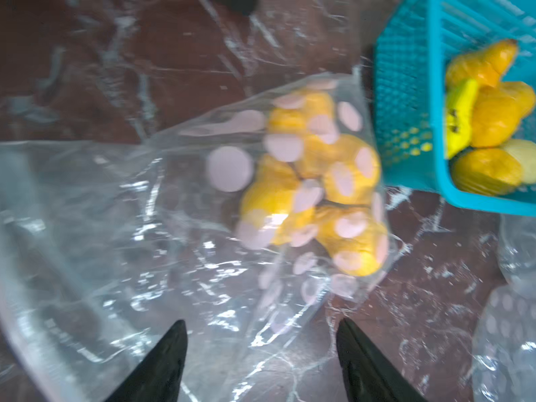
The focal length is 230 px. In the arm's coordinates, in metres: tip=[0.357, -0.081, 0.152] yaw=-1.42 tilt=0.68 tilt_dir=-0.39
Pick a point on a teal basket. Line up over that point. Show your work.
Teal basket: at (434, 29)
Where the gripper would land: (209, 269)
Offset right in the picture ≈ 0.175 m
Offset up in the picture ≈ 0.201 m
Picture right, in the arm's axes = (cos(yaw), sin(yaw)) = (cos(-1.42), sin(-1.42)) = (0.150, -0.989)
Picture up, in the arm's axes = (-sin(yaw), cos(yaw)) = (0.989, 0.150)
Move = offset right × picture right + offset up × picture up = 0.175 × (0.150, -0.989) + 0.201 × (0.989, 0.150) = (0.225, -0.143) m
Target = tip + move = (0.357, -0.081) + (0.225, -0.143) = (0.582, -0.224) m
Length of the move = √(0.225² + (-0.143)²) = 0.267 m
Lined up to begin with (within 0.02 m)? 0.267 ≥ 0.02, so no
